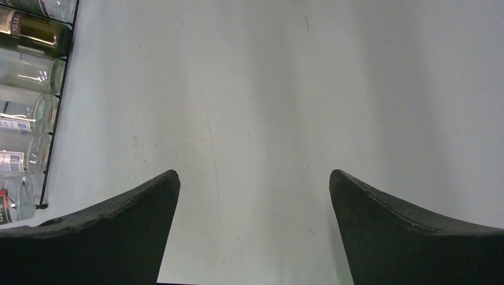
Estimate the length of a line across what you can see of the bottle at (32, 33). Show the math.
True span ≈ 7.1 cm
Endpoints: (29, 49), (37, 16)
Span in pixels = sqrt((37 - 29)^2 + (49 - 16)^2) = 34 px
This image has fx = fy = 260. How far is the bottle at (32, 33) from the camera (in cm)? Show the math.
Depth = focal length * true span / span in pixels = 260 * 7.1 / 34 = 54.3 cm
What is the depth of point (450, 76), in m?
0.32
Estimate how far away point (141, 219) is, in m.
0.10
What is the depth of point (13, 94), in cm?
50.5
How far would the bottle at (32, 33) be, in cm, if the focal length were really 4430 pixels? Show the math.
Depth = focal length * true span / span in pixels = 4430 * 7.1 / 34 = 925.1 cm
